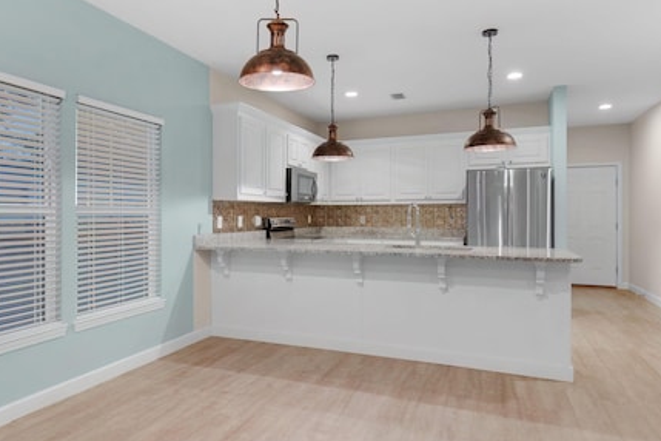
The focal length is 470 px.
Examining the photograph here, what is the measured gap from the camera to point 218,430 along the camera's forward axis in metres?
2.75

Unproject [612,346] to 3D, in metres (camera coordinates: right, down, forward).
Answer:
(2.68, 1.21, 4.93)

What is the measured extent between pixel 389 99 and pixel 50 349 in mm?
4855

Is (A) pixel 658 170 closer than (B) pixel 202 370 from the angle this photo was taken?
No

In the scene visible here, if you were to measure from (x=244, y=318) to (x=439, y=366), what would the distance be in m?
1.93

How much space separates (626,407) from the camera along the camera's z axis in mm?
3355

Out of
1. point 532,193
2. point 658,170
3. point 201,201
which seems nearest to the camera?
point 201,201

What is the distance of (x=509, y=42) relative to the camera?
14.3 ft

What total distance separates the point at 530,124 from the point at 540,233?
1648mm

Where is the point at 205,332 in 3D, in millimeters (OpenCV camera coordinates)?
(-1294, 1149, 4777)

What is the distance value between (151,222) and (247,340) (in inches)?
61.9

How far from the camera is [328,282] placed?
4.51 metres

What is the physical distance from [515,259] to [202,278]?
9.43 ft

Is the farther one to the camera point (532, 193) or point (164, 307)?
point (532, 193)

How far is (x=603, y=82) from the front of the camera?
19.0 ft

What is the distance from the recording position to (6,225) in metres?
2.72

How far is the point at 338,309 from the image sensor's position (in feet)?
14.7

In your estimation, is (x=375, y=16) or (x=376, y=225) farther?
(x=376, y=225)

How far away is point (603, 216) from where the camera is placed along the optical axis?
8527 mm

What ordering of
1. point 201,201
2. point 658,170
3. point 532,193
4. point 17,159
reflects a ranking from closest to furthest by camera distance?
point 17,159
point 201,201
point 532,193
point 658,170

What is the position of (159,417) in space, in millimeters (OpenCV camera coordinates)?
(-1080, 1236, 2894)

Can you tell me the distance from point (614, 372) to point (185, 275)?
373 centimetres

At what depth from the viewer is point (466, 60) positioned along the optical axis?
483 cm
